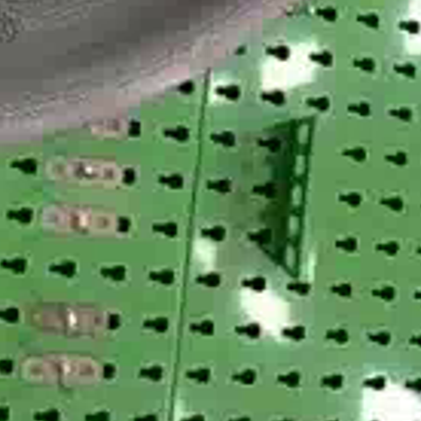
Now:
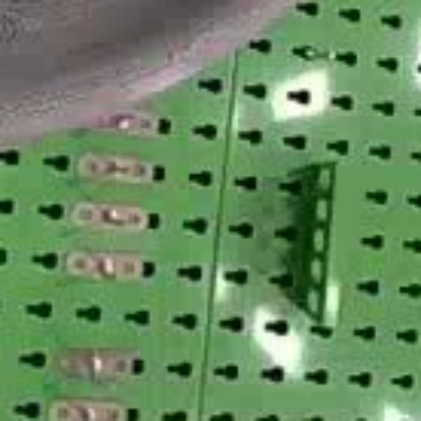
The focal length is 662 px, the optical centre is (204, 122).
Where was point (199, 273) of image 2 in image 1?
[175, 228]
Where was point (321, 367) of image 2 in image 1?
[298, 323]
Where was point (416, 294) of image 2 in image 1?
[393, 251]
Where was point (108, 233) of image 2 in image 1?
[83, 188]
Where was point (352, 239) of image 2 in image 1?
[330, 195]
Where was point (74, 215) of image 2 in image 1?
[48, 169]
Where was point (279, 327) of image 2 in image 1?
[256, 284]
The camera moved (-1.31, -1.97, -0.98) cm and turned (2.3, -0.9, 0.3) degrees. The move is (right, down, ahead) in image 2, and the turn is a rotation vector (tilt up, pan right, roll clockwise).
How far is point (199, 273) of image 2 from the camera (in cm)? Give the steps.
Match in image 1: (175, 228)
Lens distortion: small
Corrected for the turn = (175, 228) rotated by (-2.3, 0.9, -0.3) degrees = (186, 256)
Shift in y = 256 - 273 = -17 px
Pixels from centre = 256 - 122 = 134 px
Depth = (focal length * move down - pixels from centre * move ahead) / shift = (662 * (-1.97) - 134 * (-0.98)) / (-17) = (-1304.14 - (-131.32)) / (-17) = -1172.82 / (-17) = 69.0 cm
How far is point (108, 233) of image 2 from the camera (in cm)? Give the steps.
Match in image 1: (83, 188)
Lens distortion: small
Corrected for the turn = (83, 188) rotated by (-2.3, 0.9, -0.3) degrees = (94, 215)
Shift in y = 215 - 233 = -18 px
Pixels from centre = 215 - 122 = 93 px
Depth = (focal length * move down - pixels from centre * move ahead) / shift = (662 * (-1.97) - 93 * (-0.98)) / (-18) = (-1304.14 - (-91.14)) / (-18) = -1213 / (-18) = 67.4 cm
